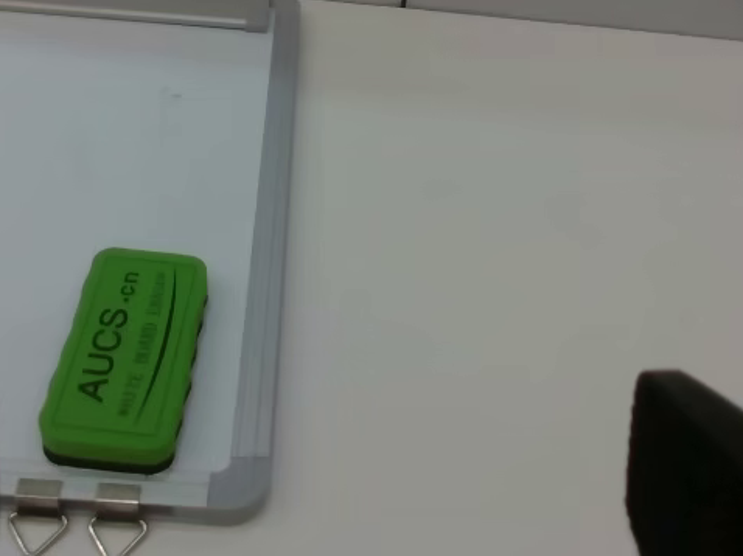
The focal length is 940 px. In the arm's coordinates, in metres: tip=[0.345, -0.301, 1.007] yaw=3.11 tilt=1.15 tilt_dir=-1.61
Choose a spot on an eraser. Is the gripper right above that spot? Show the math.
Eraser: pixel (126, 357)
Going straight down, the gripper lands: below the picture
Offset right in the picture ≈ -0.056 m
Offset up in the picture ≈ 0.174 m
Picture right, in the arm's axes = (cos(yaw), sin(yaw)) = (cos(3.11), sin(3.11)) = (-1.000, 0.032)
Picture up, in the arm's axes = (-sin(yaw), cos(yaw)) = (-0.032, -1.000)
Move = offset right * picture right + offset up * picture up = -0.056 * (-1.000, 0.032) + 0.174 * (-0.032, -1.000) = (0.050, -0.176) m
New position = tip + move = (0.345, -0.301) + (0.050, -0.176) = (0.395, -0.477) m
Distance to move = sqrt(0.050^2 + (-0.176)^2) = 0.183 m
Lined up (within 0.02 m)? 0.183 >= 0.02, so no
